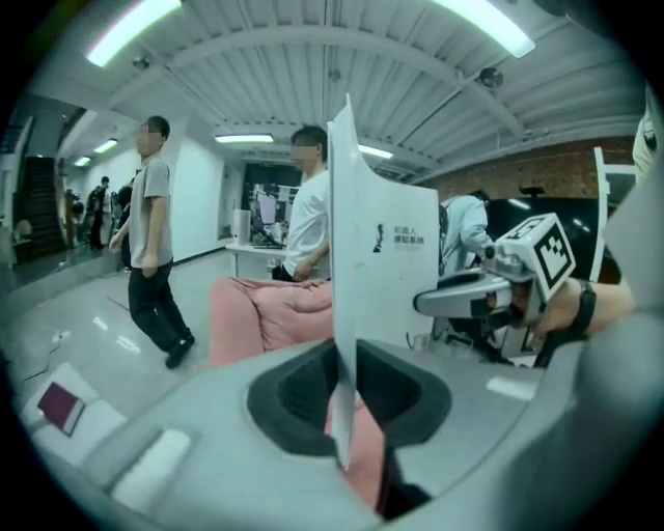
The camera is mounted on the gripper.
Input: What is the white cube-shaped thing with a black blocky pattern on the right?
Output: It is a cube with a black-and-white fiducial marker, mounted on a handheld device.
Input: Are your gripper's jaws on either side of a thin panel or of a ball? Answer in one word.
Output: Panel
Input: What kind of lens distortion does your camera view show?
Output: Strong fisheye distortion
Input: does the camera sit more than 0.07 meters from the spot located at column 379, row 250
Output: yes
